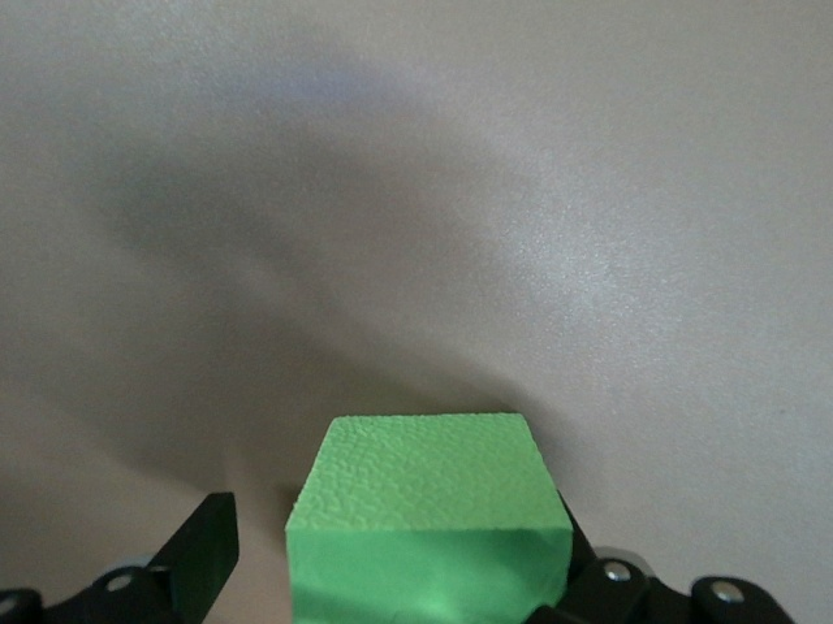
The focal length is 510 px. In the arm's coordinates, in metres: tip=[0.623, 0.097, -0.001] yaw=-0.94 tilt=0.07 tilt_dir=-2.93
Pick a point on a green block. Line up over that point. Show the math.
Green block: pixel (430, 512)
Spot straight below the gripper: (387, 492)
Offset right in the image ≈ 0.015 m
Offset up in the image ≈ 0.025 m, ignoring height (the point only appears below the landing spot because of the viewpoint)
Image right, in the arm's axes = (cos(yaw), sin(yaw)) = (cos(-0.94), sin(-0.94)) = (0.590, -0.808)
Image up, in the arm's axes = (-sin(yaw), cos(yaw)) = (0.808, 0.590)
Move = offset right × image right + offset up × image up = 0.015 × (0.590, -0.808) + 0.025 × (0.808, 0.590) = (0.029, 0.003) m
Goal = tip + move = (0.623, 0.097) + (0.029, 0.003) = (0.652, 0.100) m
Distance to move = √(0.029² + 0.003²) = 0.029 m
Lined up before the move (within 0.02 m)? 0.029 ≥ 0.02, so no
